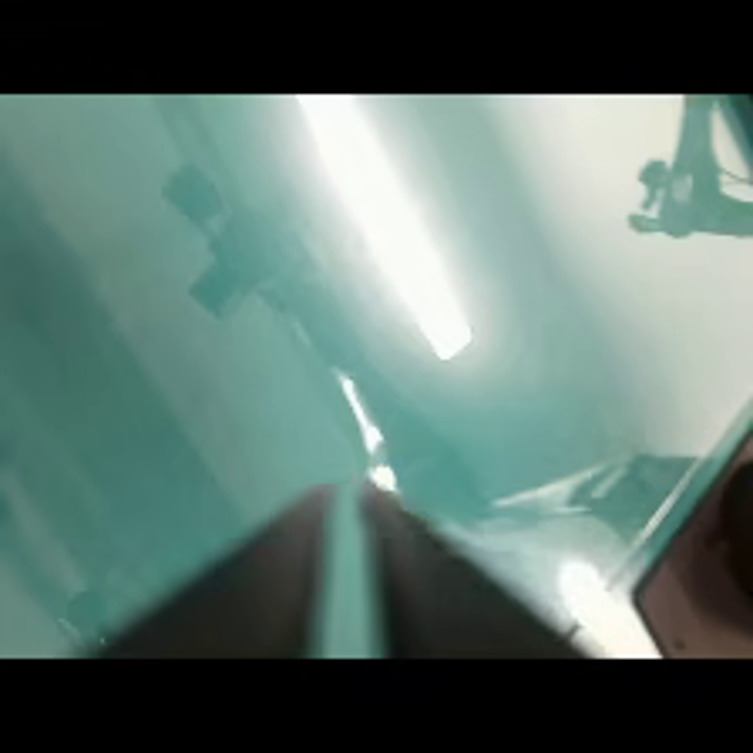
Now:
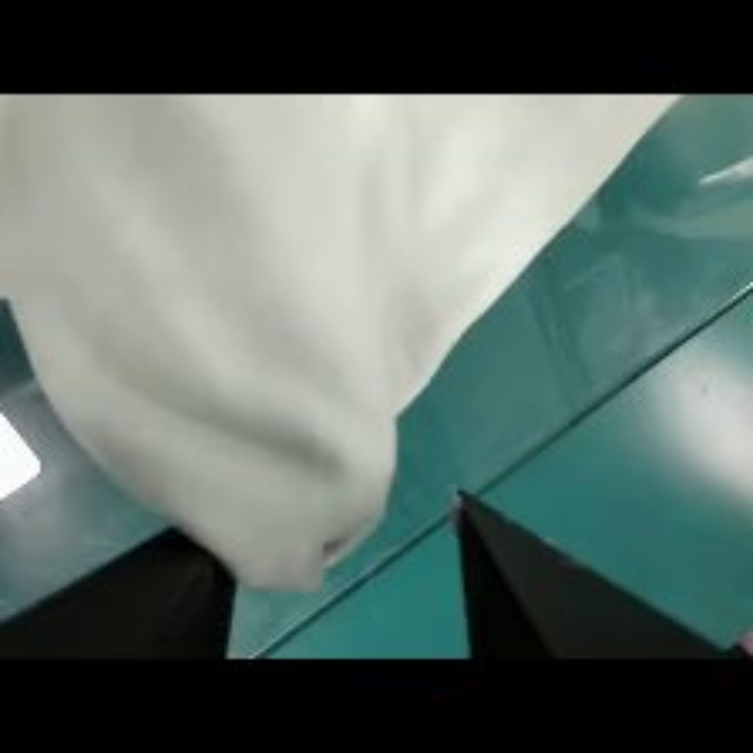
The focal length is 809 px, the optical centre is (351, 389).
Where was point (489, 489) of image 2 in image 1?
out of view
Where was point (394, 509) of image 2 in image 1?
out of view
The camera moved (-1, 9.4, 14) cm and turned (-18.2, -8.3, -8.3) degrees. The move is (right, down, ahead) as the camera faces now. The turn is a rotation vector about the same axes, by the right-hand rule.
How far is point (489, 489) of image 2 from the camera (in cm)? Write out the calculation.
Match in image 1: out of view, so can't triangulate
Depth by eye ~ 33.9 cm
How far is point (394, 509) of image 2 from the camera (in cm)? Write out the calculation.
Match in image 1: out of view, so can't triangulate
Depth by eye ~ 32.0 cm
